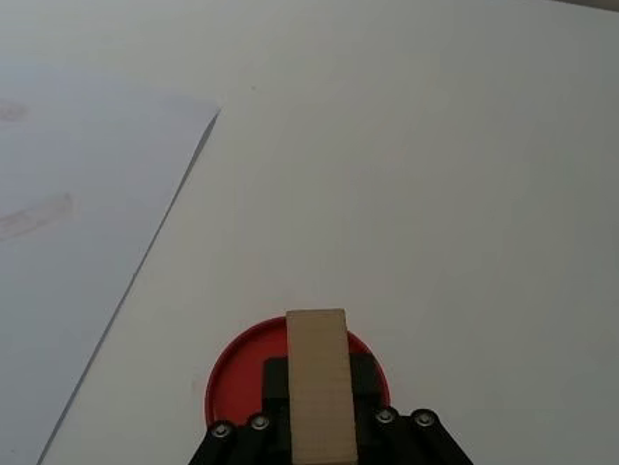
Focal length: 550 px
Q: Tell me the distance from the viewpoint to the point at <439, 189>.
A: roughly 26.8cm
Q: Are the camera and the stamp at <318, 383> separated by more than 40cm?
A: no
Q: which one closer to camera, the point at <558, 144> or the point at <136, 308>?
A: the point at <136, 308>
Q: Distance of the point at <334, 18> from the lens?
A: roughly 33.1cm
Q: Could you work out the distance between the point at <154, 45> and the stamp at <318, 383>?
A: roughly 23.2cm
